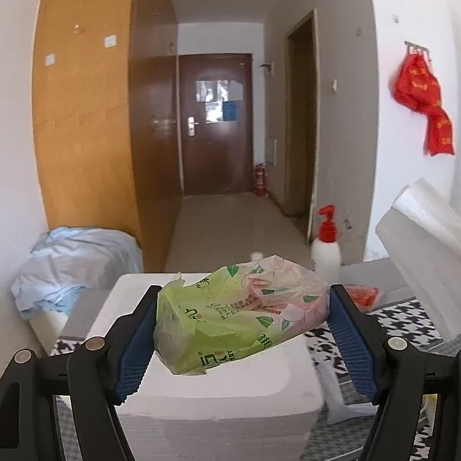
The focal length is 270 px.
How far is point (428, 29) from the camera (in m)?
1.08
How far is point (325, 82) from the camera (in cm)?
178.3
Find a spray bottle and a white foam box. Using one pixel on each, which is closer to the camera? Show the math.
Spray bottle: at (325, 247), depth ~ 38.5 cm
White foam box: at (244, 418), depth ~ 13.0 cm
Comparison: 13.0 < 38.5
Closer: white foam box
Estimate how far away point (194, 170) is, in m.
3.79
